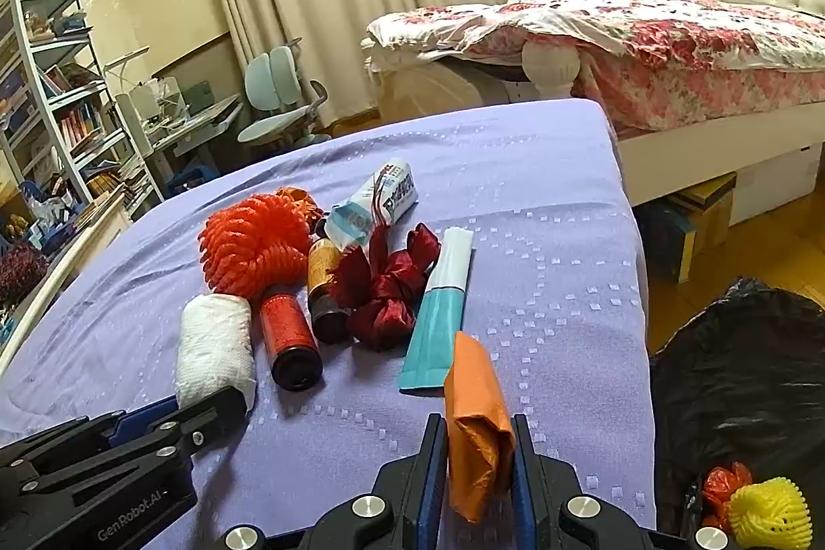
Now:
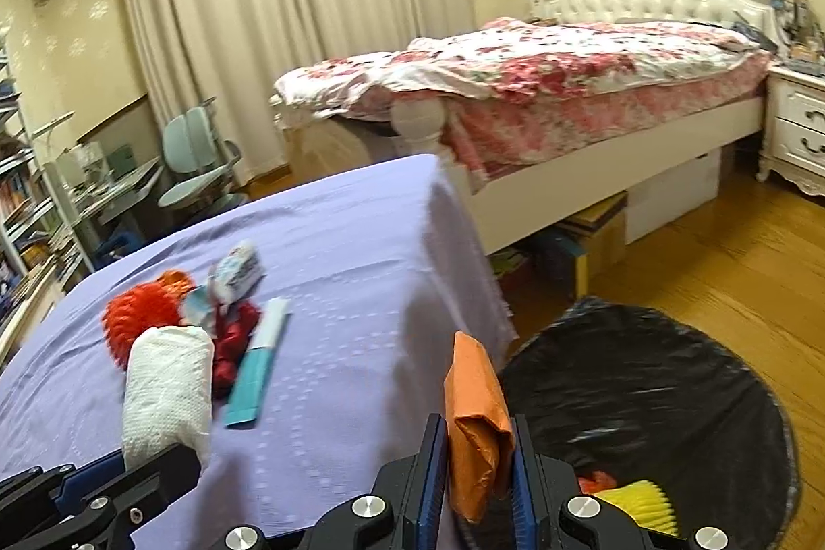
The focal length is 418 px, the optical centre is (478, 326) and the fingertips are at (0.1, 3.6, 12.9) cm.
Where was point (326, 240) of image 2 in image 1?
[496, 172]
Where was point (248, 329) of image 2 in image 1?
[423, 263]
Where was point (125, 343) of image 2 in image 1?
[235, 267]
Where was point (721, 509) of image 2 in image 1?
out of view
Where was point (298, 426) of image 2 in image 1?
[527, 399]
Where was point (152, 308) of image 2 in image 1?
[274, 226]
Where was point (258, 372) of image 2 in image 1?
[448, 319]
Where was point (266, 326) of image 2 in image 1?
[451, 261]
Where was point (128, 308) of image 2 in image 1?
[243, 222]
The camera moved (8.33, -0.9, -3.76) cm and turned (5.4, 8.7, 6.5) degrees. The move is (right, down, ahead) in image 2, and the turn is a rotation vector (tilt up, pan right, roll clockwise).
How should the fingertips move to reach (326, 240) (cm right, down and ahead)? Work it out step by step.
Same point in image 1: (496, 172)
Lens distortion: too large to triangulate
Depth by eye: about 32.1 cm
Right of the camera: about -12.5 cm
Down from the camera: about -7.0 cm
From the fingertips = (right, down, depth) - fingertips = (-12.5, -7.0, 32.1) - (0.1, 3.6, 12.9) = (-12.6, -10.6, 19.2) cm
If I closed now, would that point be between the fingertips? no
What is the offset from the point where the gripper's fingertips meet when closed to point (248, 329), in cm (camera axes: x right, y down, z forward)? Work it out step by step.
Same point in image 1: (423, 263)
Lens distortion: too large to triangulate
Depth by eye: about 22.6 cm
Right of the camera: about -14.0 cm
Down from the camera: about 0.2 cm
From the fingertips = (right, down, depth) - fingertips = (-14.0, 0.2, 22.6) - (0.1, 3.6, 12.9) = (-14.1, -3.4, 9.7) cm
If I closed now, would that point be between the fingertips? no
